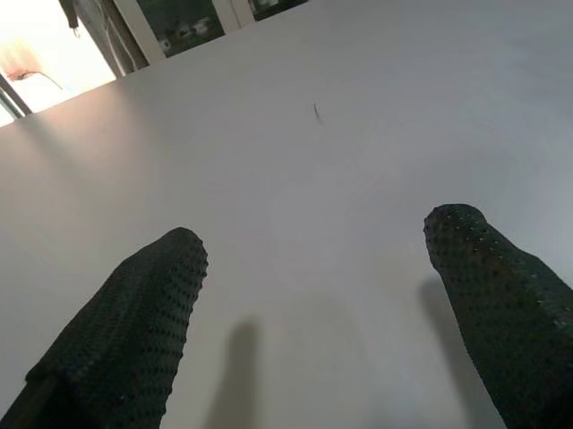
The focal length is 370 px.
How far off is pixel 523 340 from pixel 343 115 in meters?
0.226

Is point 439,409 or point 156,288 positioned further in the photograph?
point 439,409

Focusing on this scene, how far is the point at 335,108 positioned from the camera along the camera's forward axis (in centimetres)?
28.1

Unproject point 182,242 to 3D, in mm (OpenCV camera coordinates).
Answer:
(-26, 7, 88)

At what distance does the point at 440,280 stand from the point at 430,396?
45 millimetres

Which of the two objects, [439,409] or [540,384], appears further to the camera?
[439,409]

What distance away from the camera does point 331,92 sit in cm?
30.4

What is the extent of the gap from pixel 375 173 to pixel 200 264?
0.453 ft

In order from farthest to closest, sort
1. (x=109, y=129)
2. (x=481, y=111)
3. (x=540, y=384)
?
(x=109, y=129) → (x=481, y=111) → (x=540, y=384)

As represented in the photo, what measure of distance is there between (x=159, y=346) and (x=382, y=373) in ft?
0.276

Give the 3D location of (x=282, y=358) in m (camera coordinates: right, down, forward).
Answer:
(-0.002, 0.056, 0.141)

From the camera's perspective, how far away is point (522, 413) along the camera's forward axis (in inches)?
2.47

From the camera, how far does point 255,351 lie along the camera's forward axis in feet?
0.485

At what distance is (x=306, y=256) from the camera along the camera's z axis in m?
0.176

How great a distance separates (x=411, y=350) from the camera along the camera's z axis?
126 mm

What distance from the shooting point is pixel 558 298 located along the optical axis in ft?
0.199

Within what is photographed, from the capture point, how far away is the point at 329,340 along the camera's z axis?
0.140 m

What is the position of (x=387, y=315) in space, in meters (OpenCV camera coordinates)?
(0.038, 0.038, 0.139)

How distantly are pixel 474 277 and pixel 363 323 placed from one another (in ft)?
0.228

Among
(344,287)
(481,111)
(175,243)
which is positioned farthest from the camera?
(481,111)

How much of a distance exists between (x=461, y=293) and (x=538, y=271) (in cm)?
1.9

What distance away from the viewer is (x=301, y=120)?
0.934ft
